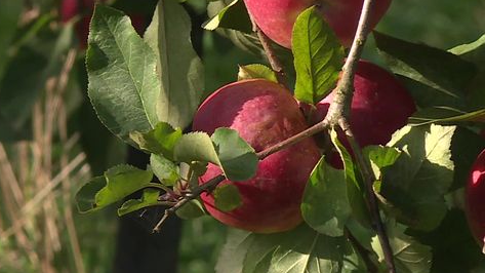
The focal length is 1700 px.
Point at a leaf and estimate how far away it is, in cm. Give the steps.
Position in the image: (121, 74)
Edges: (106, 6), (133, 130)
Apparent size = √((133 - 106)² + (130 - 6)²) = 127 px
Physical size ≈ 6.2 cm
Distance from the camera = focal length · physical size / apparent size = 1700 · 6.2 / 127 = 83.0 cm
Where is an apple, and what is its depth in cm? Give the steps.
Position in the image: (263, 132)
Edges: (246, 81), (275, 231)
Apparent size = √((275 - 246)² + (231 - 81)²) = 153 px
Physical size ≈ 7.1 cm
Distance from the camera = focal length · physical size / apparent size = 1700 · 7.1 / 153 = 78.9 cm
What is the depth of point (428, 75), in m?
0.856
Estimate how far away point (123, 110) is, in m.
0.825
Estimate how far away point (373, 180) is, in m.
0.770
